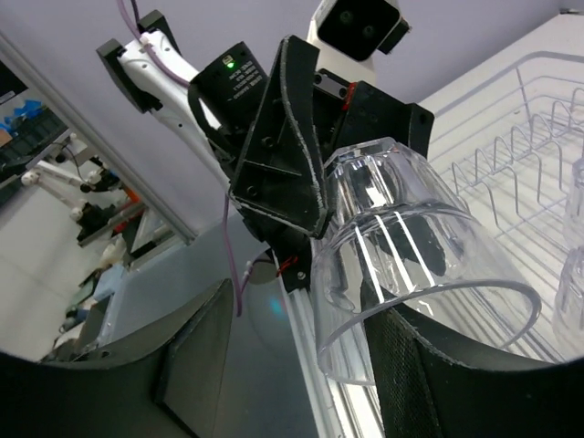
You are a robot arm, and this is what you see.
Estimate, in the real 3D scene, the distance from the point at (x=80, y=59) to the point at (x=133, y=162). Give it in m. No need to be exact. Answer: about 0.22 metres
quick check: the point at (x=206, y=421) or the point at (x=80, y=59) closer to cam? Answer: the point at (x=206, y=421)
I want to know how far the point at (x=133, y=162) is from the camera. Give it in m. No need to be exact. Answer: about 0.80 metres
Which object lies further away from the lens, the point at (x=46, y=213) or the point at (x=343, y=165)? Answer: the point at (x=46, y=213)
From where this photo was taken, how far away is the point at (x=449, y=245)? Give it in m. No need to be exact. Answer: about 0.12 metres
